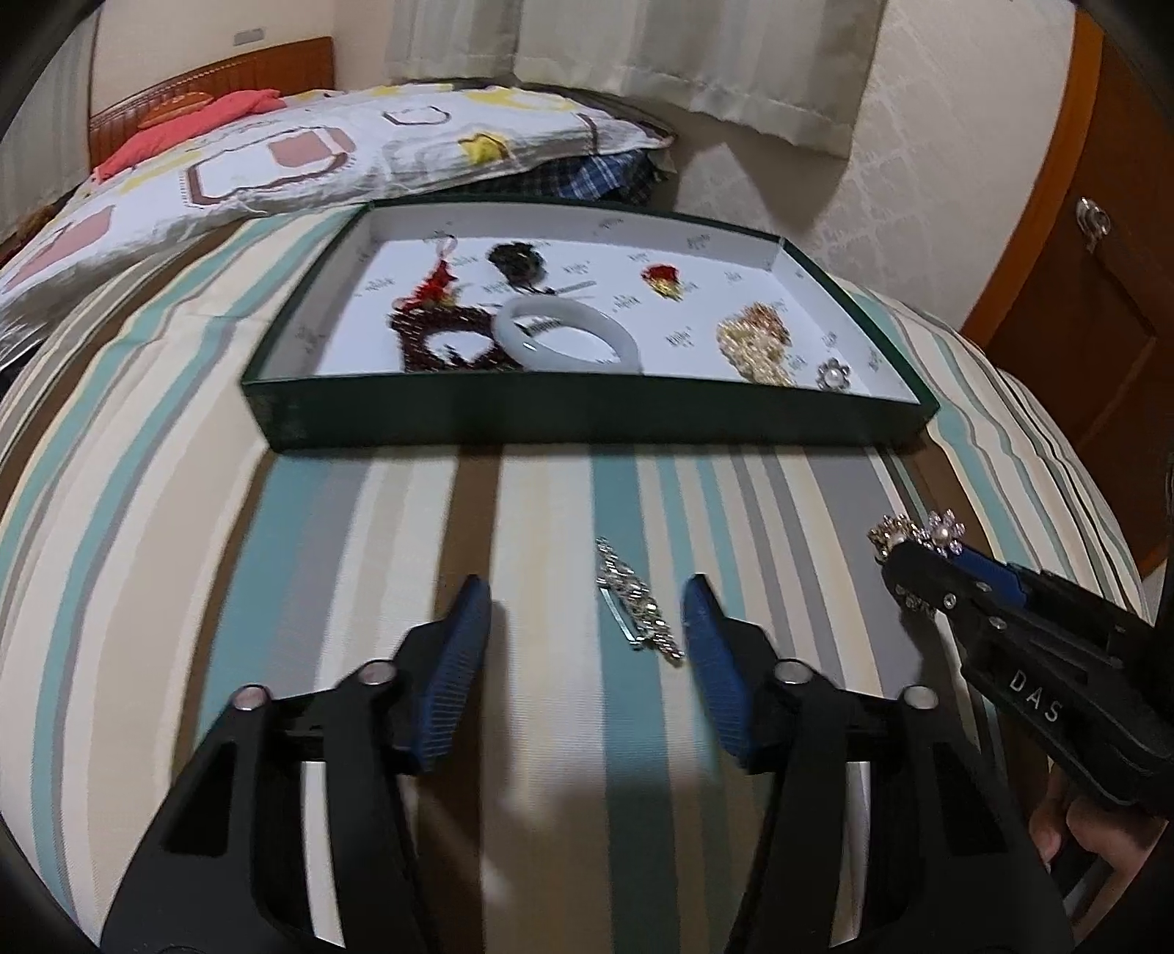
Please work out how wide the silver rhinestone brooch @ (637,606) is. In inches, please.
Roughly 0.5 in.
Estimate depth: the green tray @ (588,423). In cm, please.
About 16.7 cm.
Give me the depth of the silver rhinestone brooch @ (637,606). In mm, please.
134 mm.
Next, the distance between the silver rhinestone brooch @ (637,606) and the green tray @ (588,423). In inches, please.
~2.7 in
